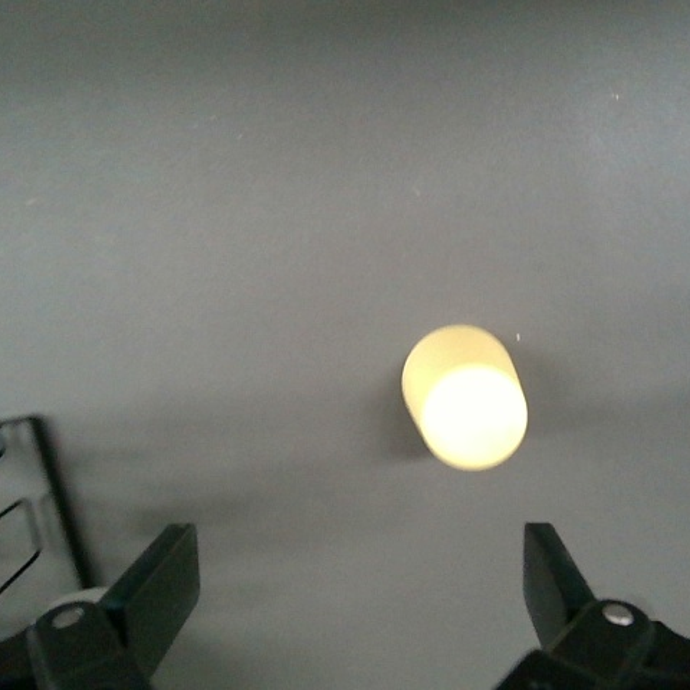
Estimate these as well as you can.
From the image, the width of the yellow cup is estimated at 2.4 inches.
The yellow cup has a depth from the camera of 11.5 inches.
